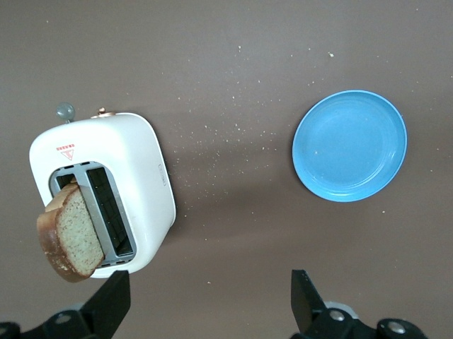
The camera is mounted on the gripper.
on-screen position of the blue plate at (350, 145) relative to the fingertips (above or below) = above
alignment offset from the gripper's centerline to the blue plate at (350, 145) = right 228 mm; up 82 mm
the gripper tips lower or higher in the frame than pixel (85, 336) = higher
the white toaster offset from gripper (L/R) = left 112 mm
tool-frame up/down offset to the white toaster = up 38 mm
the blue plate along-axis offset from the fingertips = 335 mm
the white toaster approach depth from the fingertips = 198 mm
